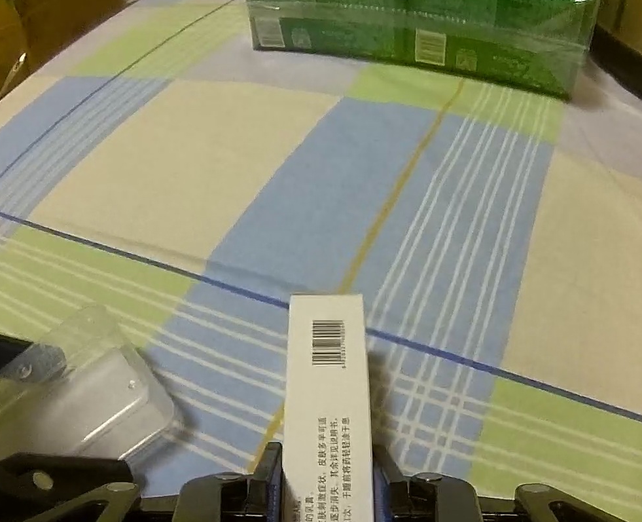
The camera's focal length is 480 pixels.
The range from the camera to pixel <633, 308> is 0.20 m.
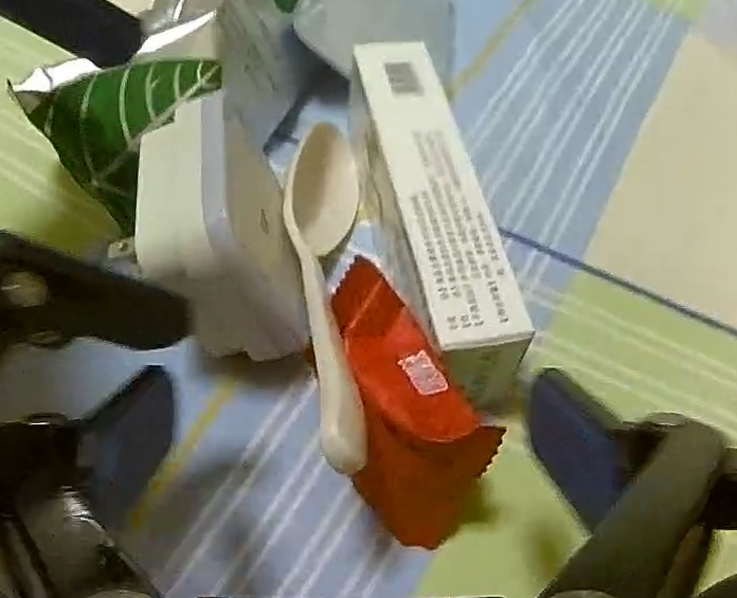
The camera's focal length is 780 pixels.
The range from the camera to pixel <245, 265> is 0.20 m.
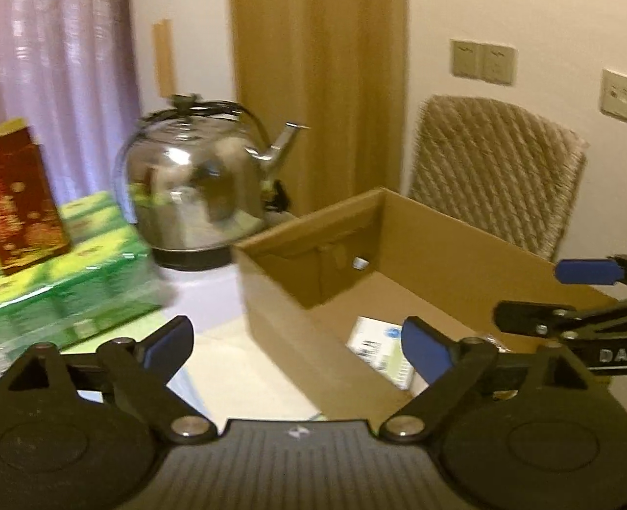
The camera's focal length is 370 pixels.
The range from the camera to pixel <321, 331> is 0.26 m.
